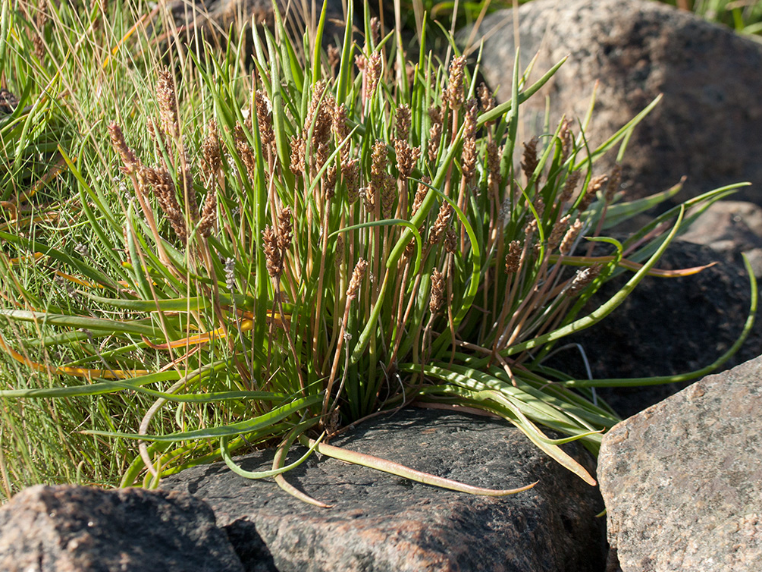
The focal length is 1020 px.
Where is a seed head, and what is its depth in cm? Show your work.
Location: (165, 198)
Edge pixels: (149, 167), (186, 240)
Span in the image = sqrt((186 - 149)^2 + (240 - 167)^2) = 82 px
Actual span: about 3.8 cm
Depth = focal length * actual span / span in the image = 1020 * 3.8 / 82 = 47.3 cm
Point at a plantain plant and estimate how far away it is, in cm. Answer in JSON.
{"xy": [325, 259], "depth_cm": 55.8}
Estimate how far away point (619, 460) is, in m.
0.511
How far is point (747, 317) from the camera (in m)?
0.764
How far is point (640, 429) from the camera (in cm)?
51.6
